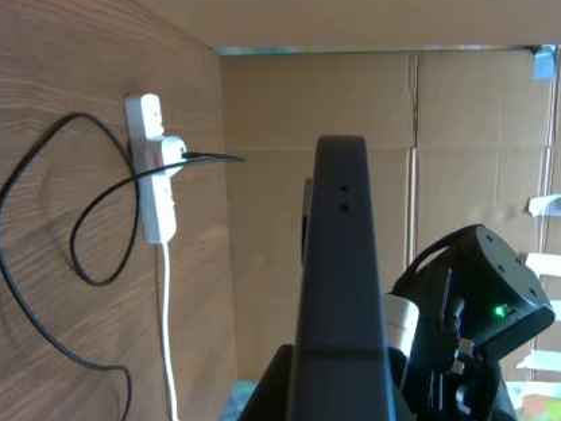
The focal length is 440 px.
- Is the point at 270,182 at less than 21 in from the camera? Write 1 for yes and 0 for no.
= 0
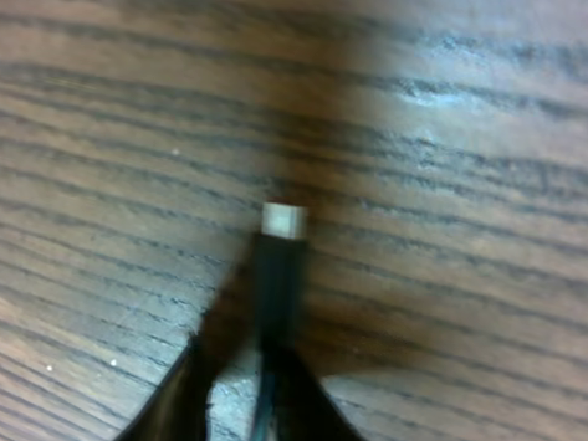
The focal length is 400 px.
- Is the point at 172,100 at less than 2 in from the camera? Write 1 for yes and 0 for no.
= 0
